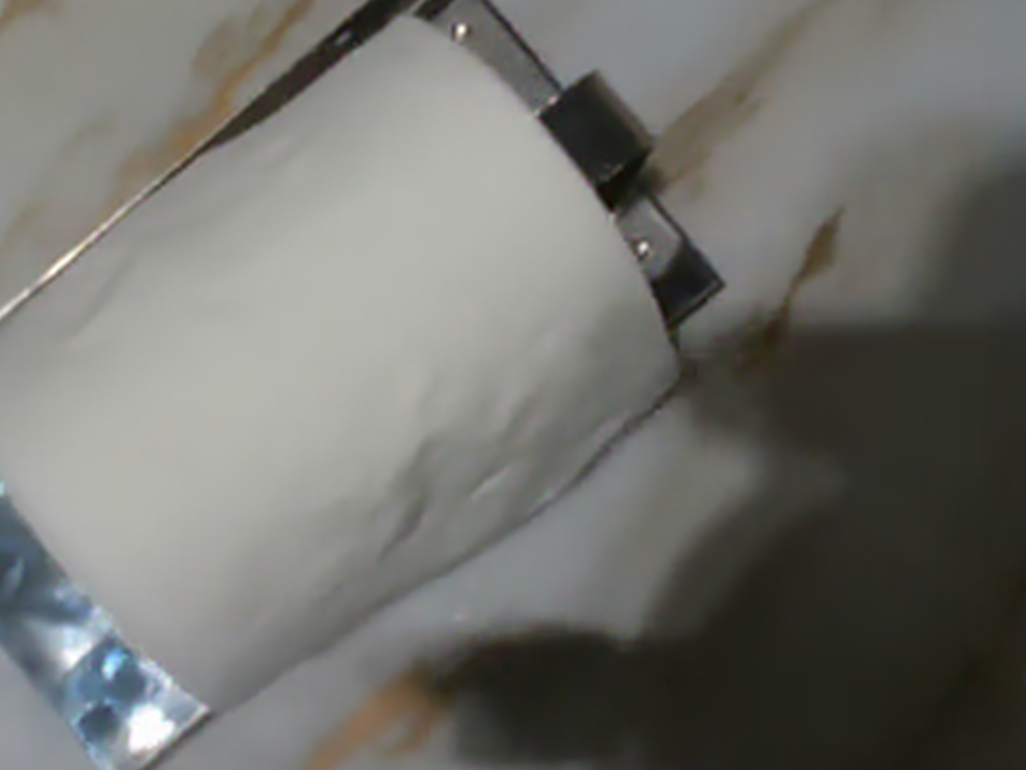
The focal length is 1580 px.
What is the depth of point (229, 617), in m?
0.27
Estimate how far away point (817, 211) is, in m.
0.37
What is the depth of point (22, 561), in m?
0.37
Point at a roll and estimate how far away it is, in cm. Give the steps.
Position in the image: (341, 341)
Edge pixels: (63, 564), (579, 177)
Size in the image = sqrt((579 - 63)**2 + (564 - 177)**2) = 645 px
Physical size ~ 10.6 cm
Distance from the camera = focal length * physical size / size in the image = 1580 * 10.6 / 645 = 26.0 cm
